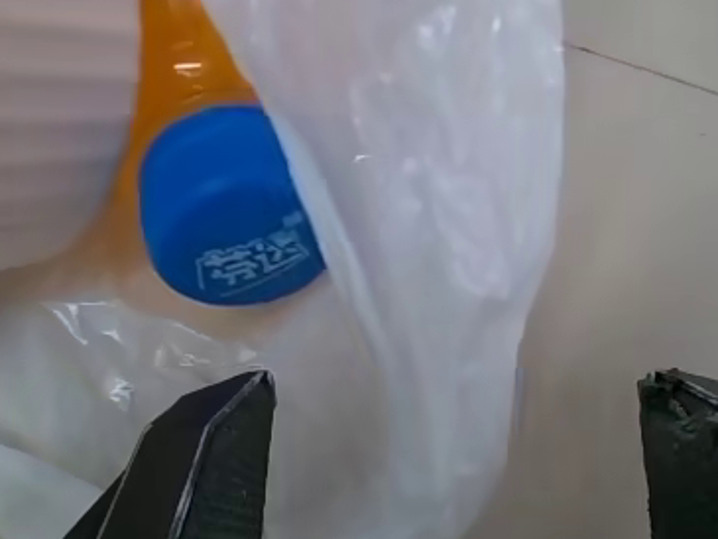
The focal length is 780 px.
spatial distance point (x=246, y=390) to point (x=244, y=408) (cm): 0.3
deeper object, point (x=697, y=447) vs point (x=199, y=355): point (x=199, y=355)
point (x=140, y=482) z-depth (cm): 6.9
farther from lens, point (x=244, y=408) or point (x=14, y=443): point (x=14, y=443)
